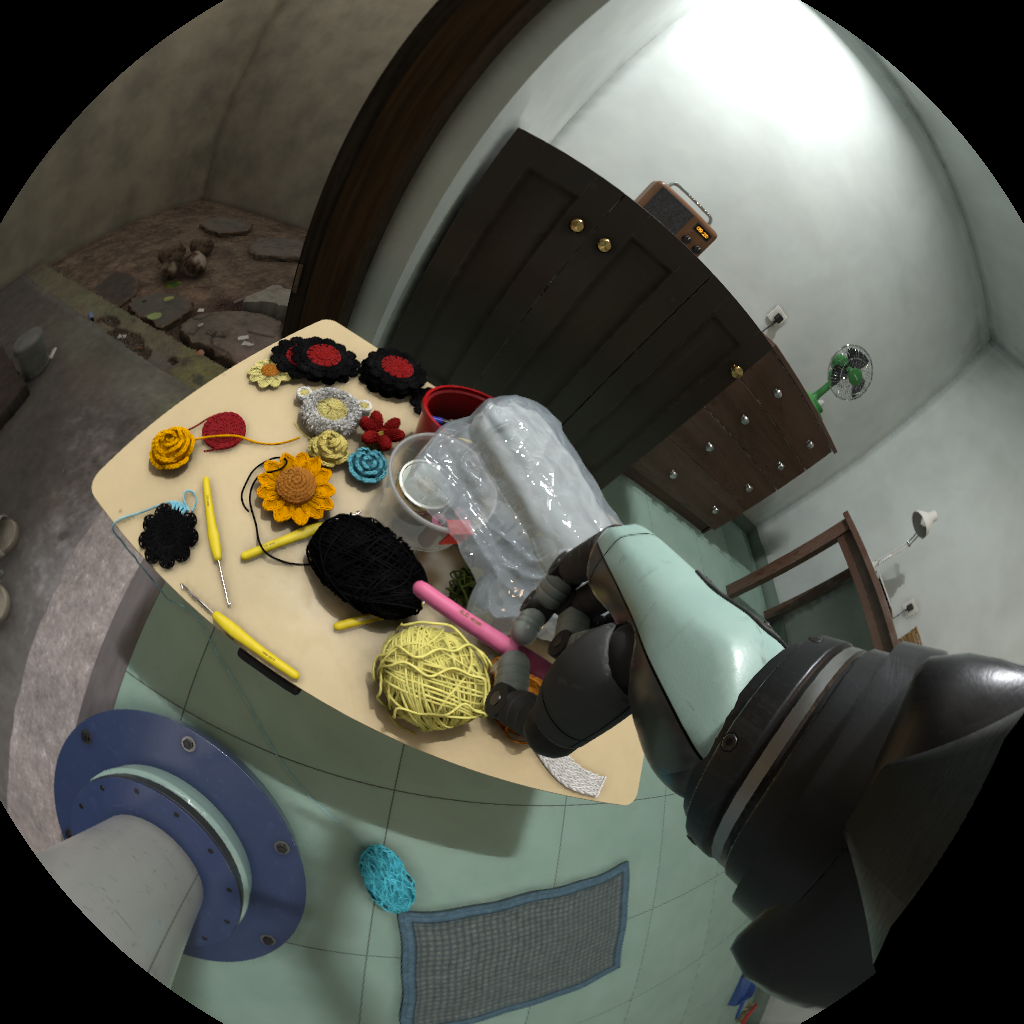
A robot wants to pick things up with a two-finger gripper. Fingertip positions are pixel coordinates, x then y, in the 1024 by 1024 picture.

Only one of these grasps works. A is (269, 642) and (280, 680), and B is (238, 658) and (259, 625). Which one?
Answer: B

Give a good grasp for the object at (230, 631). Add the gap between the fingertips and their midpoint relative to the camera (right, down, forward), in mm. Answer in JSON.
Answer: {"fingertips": [[225, 648], [246, 617]], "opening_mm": 35, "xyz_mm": [-239, 104, 228]}

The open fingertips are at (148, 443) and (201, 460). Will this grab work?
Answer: Yes

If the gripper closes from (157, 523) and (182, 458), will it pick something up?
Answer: No

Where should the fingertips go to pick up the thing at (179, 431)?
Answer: [[143, 464], [205, 438]]

